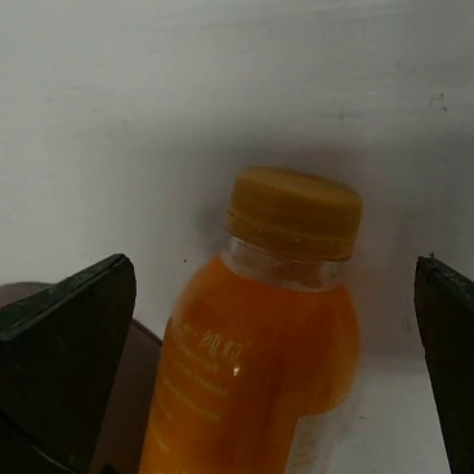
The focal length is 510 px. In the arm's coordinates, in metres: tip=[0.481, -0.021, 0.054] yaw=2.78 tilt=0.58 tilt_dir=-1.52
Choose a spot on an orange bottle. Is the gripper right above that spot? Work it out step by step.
Orange bottle: pixel (262, 344)
Where the gripper would land: (272, 267)
Error right in the picture ≈ 0.002 m
Error up in the picture ≈ -0.013 m
Picture right, in the arm's axes = (cos(yaw), sin(yaw)) = (cos(2.78), sin(2.78)) = (-0.935, 0.354)
Picture up, in the arm's axes = (-sin(yaw), cos(yaw)) = (-0.354, -0.935)
Move = error right * picture right + error up * picture up = 0.002 * (-0.935, 0.354) + (-0.013) * (-0.354, -0.935) = (0.003, 0.013) m
New position = tip + move = (0.481, -0.021) + (0.003, 0.013) = (0.484, -0.008) m
Distance to move = sqrt(0.003^2 + 0.013^2) = 0.013 m
Lined up (within 0.02 m)? 0.013 < 0.02, so yes
